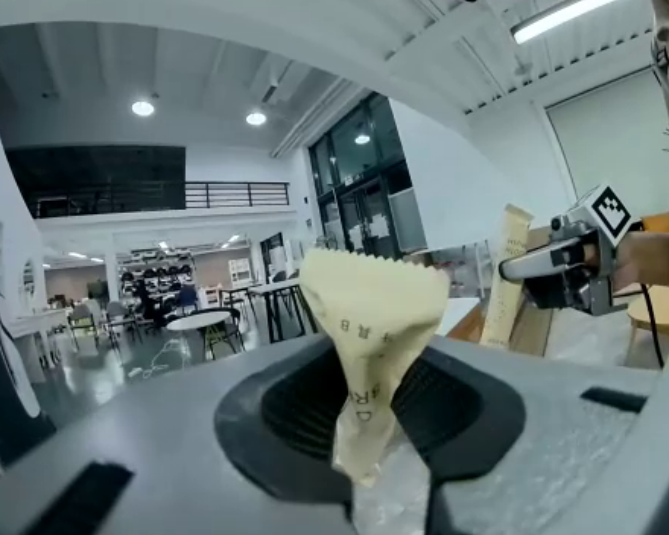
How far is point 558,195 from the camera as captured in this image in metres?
2.12

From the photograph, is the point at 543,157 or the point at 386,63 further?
the point at 543,157

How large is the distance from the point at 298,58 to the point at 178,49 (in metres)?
5.04

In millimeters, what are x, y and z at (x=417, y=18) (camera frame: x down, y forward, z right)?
(-1853, 1033, 596)

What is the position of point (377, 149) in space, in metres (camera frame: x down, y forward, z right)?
(-2.672, 4.699, 0.968)

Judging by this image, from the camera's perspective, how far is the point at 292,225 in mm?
7655

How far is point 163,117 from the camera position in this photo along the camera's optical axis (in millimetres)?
4872

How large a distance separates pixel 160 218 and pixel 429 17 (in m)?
6.67

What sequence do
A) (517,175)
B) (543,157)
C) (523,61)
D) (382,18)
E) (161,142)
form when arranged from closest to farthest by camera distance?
(382,18), (523,61), (543,157), (517,175), (161,142)

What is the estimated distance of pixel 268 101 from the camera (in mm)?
4338

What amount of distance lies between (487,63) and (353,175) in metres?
4.08

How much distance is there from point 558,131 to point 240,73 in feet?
21.81

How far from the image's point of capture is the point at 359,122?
495.3 centimetres

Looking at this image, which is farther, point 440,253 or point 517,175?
point 440,253

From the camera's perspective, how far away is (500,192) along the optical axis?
8.932 ft

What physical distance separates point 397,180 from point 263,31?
412.2 centimetres

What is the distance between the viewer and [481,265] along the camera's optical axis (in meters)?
2.67

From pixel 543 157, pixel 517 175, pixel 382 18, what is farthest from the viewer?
pixel 517 175

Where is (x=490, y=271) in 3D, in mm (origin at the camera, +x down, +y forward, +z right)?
(128, 2757, 2103)

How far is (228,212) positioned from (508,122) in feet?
22.14

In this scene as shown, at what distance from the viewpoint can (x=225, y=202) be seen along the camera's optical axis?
20.812 feet

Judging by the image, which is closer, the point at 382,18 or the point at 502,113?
the point at 382,18

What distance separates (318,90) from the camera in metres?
4.83
